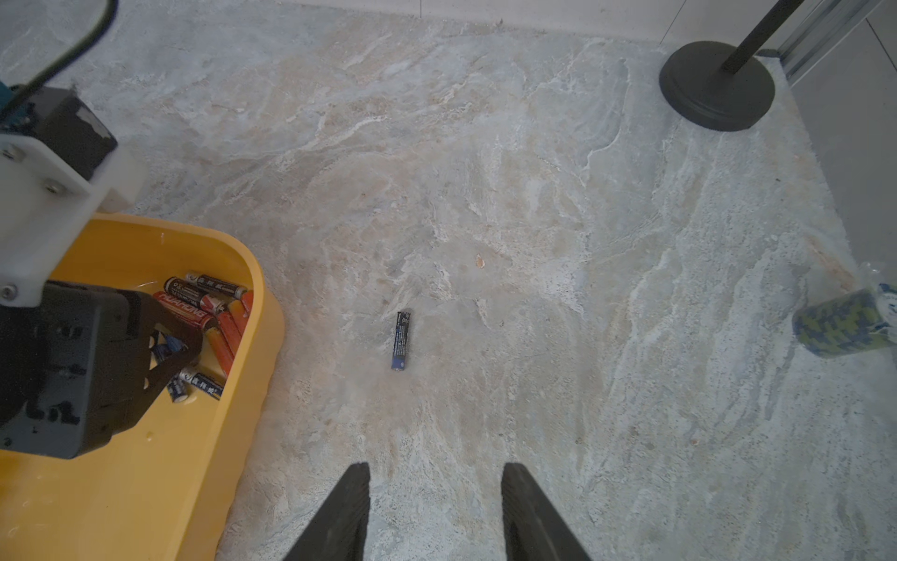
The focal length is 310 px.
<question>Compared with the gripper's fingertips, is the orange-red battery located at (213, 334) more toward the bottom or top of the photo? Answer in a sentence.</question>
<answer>The orange-red battery located at (213, 334) is closer to the top edge than the gripper's fingertips.</answer>
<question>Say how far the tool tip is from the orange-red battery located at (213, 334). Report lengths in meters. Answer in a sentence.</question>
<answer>From the end effector fingertips to the orange-red battery located at (213, 334) it is 0.223 m.</answer>
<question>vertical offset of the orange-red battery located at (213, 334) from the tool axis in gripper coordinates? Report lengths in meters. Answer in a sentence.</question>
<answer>The up/down offset of the orange-red battery located at (213, 334) from the tool axis, in the gripper frame, is 0.042 m down.</answer>
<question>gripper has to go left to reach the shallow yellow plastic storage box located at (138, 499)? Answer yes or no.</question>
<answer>Yes.</answer>
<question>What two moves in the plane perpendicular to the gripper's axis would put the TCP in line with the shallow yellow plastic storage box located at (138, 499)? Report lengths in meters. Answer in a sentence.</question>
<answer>The sideways and vertical offset from the gripper's axis to the shallow yellow plastic storage box located at (138, 499) is 0.199 m left and 0.118 m down.</answer>
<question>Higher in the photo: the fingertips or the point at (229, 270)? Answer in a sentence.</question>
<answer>The point at (229, 270) is higher in the photo.</answer>
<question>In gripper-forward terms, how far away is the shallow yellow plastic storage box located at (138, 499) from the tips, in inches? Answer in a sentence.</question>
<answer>The gripper's remaining advance to be level with the shallow yellow plastic storage box located at (138, 499) is 2.6 in.</answer>
